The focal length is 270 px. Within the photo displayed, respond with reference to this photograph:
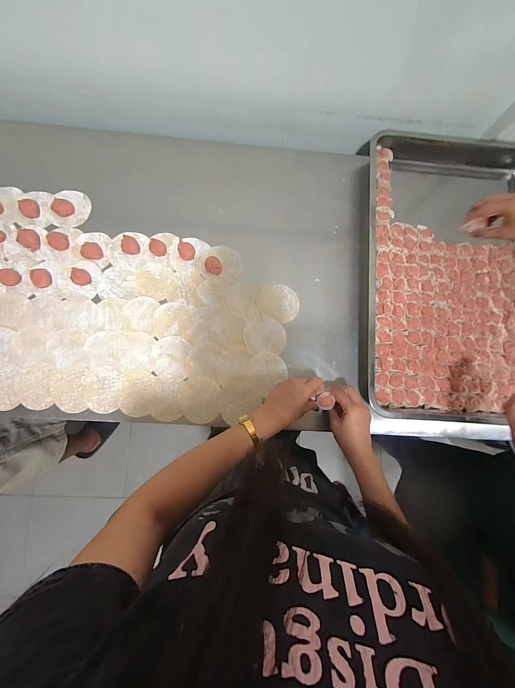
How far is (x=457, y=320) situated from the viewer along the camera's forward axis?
1.769ft

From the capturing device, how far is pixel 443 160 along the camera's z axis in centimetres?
68.6

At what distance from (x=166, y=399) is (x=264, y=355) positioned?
20.5 centimetres

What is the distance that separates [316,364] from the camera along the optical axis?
53.6cm

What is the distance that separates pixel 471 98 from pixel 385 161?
184 mm

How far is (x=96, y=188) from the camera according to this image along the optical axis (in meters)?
0.561

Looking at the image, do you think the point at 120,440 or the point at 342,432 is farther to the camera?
the point at 120,440

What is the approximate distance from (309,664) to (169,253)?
57.8cm

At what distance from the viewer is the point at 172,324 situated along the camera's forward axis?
529mm

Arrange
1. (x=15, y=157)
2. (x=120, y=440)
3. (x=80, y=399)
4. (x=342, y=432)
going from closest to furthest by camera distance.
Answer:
(x=342, y=432) → (x=80, y=399) → (x=15, y=157) → (x=120, y=440)

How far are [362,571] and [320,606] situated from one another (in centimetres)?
4.5

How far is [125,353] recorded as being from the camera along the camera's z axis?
51.5 cm

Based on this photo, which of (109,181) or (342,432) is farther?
(109,181)

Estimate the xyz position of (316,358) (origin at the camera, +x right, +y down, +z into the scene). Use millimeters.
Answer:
(118, 30, 538)

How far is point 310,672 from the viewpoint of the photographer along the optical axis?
0.140 meters

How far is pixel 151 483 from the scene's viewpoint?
12.91 inches

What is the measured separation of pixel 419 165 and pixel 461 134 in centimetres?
13.3

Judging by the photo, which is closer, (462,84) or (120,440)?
(462,84)

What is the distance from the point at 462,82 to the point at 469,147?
0.170 meters

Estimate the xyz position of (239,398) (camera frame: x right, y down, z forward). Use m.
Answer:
(-0.035, 0.105, 0.517)

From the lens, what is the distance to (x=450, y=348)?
0.525 meters

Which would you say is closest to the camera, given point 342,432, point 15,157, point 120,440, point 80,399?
point 342,432

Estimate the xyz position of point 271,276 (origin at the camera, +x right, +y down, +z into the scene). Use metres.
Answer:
(0.030, -0.142, 0.564)
